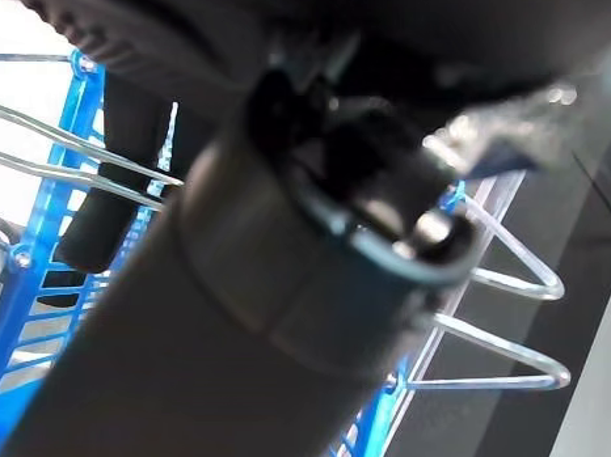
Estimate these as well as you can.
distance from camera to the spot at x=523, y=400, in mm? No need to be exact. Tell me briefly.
548 mm, roughly.
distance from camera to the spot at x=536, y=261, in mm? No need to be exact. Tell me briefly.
589 mm, roughly.
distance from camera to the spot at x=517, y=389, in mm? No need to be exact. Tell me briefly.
542 mm, roughly.
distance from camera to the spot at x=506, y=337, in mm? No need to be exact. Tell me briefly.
543 mm, roughly.
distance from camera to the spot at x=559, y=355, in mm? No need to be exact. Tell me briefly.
591 mm, roughly.
